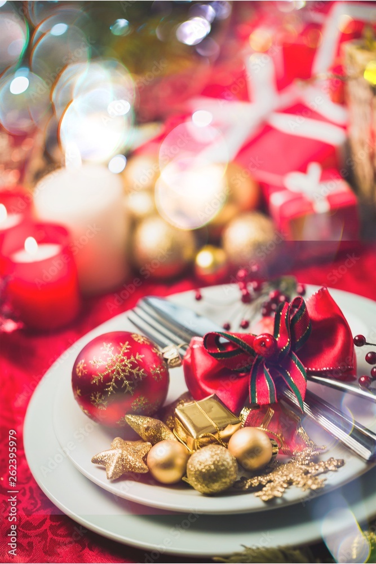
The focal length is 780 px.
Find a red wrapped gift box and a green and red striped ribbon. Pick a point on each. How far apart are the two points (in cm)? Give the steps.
Red wrapped gift box: pixel (292, 146), depth ≈ 76.1 cm
Green and red striped ribbon: pixel (264, 365), depth ≈ 51.6 cm
Difference in the image plane ≈ 19.4 cm
Depth difference = 76.1 − 51.6 = 24.5 cm
Total distance = √(difference in the image plane² + depth difference²) = √(19.4² + 24.5²) = 31.3 cm
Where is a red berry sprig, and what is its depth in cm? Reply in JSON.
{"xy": [260, 294], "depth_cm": 62.9}
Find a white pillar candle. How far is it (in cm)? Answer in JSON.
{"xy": [89, 221], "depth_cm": 70.8}
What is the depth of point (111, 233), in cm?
72.1
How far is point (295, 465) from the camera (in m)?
0.481
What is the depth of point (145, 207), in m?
0.738
